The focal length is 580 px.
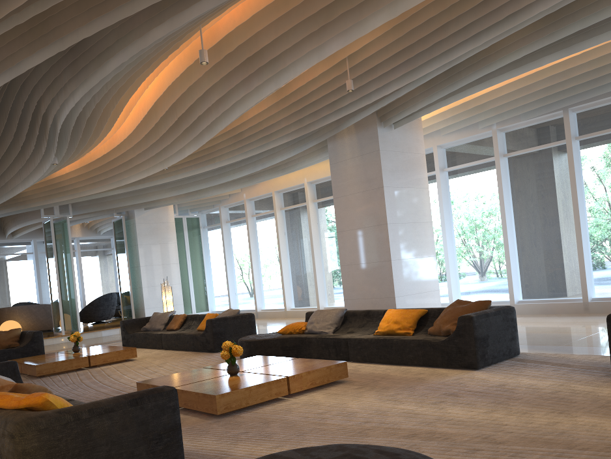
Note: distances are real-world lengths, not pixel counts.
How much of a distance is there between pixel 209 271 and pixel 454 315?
1352 cm

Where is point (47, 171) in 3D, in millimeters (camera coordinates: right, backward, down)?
(-4929, -11359, -1088)

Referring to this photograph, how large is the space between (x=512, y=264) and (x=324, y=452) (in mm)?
8847

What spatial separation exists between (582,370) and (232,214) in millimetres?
13778

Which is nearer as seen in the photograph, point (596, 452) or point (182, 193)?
point (596, 452)

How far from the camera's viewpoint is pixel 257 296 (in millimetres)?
16889

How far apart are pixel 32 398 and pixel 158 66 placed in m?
5.50

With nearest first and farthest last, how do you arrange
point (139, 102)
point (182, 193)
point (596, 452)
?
point (596, 452) → point (139, 102) → point (182, 193)

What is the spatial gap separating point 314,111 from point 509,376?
5425 millimetres

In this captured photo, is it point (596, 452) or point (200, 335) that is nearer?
point (596, 452)

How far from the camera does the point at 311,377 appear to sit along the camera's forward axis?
18.5ft

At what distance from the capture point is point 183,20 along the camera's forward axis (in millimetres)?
5288

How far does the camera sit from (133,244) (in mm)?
17250

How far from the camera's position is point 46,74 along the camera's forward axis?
721cm

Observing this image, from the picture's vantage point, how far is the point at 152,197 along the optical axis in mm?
15468

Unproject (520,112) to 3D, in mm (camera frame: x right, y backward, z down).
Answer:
(3787, -10205, -2058)

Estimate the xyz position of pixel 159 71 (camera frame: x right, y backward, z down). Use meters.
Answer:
(-1.90, -7.81, -2.06)

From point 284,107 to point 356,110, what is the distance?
1.13 meters

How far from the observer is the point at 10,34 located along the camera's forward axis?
588 centimetres

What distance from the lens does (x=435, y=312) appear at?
7051mm

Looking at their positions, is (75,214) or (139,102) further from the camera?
(75,214)

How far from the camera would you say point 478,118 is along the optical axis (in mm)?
10832

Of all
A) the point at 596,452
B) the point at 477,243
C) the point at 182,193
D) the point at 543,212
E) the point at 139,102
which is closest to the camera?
the point at 596,452
